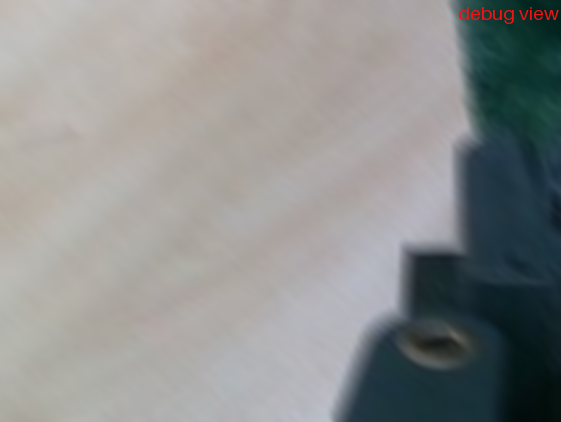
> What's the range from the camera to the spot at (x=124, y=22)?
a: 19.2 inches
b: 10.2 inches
b
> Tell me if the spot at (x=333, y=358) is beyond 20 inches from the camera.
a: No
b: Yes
a
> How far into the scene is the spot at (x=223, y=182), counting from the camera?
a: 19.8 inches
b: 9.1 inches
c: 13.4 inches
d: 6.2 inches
b
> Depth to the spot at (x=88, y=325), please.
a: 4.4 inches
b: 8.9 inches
b
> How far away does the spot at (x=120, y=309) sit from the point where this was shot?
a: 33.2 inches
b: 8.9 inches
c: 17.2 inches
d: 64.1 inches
b
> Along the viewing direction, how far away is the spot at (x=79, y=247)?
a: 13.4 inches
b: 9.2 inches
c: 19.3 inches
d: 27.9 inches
b
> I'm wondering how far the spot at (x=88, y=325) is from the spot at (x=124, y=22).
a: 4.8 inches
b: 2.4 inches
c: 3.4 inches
c
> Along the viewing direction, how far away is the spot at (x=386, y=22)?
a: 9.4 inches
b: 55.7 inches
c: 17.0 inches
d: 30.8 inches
a
